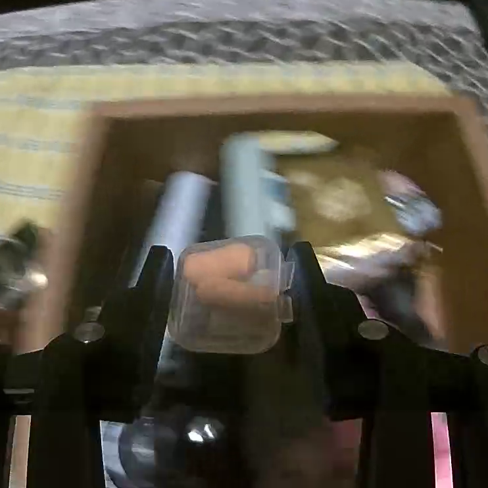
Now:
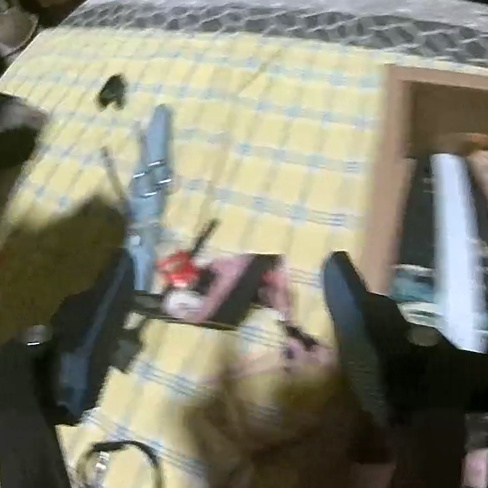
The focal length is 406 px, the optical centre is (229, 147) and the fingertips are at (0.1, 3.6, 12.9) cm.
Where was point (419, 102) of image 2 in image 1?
[130, 133]
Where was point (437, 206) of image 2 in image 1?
[154, 239]
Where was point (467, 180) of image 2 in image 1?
[202, 203]
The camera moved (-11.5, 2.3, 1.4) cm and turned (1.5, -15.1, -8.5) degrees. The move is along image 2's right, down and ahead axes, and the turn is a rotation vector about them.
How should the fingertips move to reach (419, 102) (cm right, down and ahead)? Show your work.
In image 1: (130, 133)
Lens distortion: too large to triangulate
Depth ≈ 23.7 cm
Right of the camera ≈ 12.1 cm
Down from the camera ≈ -2.9 cm
Offset = (right, down, depth) − fingertips = (12.1, -2.9, 23.7) − (0.1, 3.6, 12.9) = (12.0, -6.5, 10.8) cm
Between the fingers? no
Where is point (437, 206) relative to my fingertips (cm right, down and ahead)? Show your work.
In image 1: (154, 239)
Lens distortion: too large to triangulate
Depth ≈ 22.0 cm
Right of the camera ≈ 12.5 cm
Down from the camera ≈ 3.6 cm
Offset = (right, down, depth) − fingertips = (12.5, 3.6, 22.0) − (0.1, 3.6, 12.9) = (12.4, 0.0, 9.1) cm
Between the fingers? no
